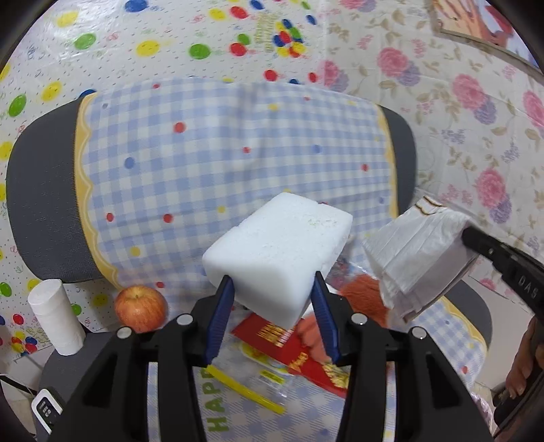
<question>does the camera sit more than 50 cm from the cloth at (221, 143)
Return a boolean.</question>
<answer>False</answer>
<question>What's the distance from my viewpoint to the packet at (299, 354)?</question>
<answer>21.5 cm.</answer>
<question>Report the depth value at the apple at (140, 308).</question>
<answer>23.5 cm.</answer>
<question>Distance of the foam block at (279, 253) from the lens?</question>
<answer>12.3 cm.</answer>
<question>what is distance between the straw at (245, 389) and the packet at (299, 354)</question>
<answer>7.7 cm.</answer>
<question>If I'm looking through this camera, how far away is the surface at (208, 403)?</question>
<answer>16.6 cm.</answer>
